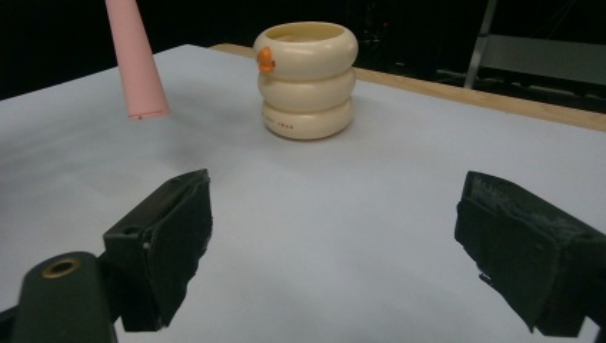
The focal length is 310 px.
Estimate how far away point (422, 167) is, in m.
0.28
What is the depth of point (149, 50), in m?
0.24
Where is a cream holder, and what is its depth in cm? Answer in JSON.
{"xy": [306, 52], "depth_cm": 26.8}
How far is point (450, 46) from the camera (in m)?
1.59
